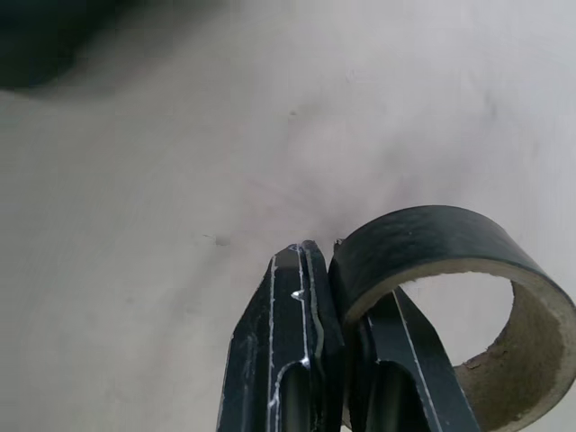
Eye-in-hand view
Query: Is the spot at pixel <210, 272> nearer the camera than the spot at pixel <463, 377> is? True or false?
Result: False
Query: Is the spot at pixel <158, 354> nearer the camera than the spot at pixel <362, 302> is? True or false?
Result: False
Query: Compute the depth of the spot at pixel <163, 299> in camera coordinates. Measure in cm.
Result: 10.7
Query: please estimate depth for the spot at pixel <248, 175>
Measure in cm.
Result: 11.2
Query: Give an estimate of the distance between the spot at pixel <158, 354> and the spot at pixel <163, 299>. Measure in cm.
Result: 1.6
